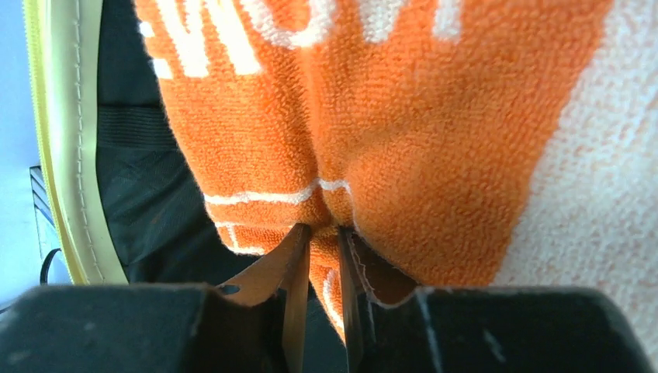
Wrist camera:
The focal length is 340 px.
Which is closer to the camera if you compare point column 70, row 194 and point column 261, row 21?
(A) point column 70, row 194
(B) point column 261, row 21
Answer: B
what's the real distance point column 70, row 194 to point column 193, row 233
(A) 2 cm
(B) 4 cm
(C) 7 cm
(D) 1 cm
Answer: C
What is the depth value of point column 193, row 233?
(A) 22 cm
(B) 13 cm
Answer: A
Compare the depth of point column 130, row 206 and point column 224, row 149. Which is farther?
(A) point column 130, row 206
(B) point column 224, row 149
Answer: A
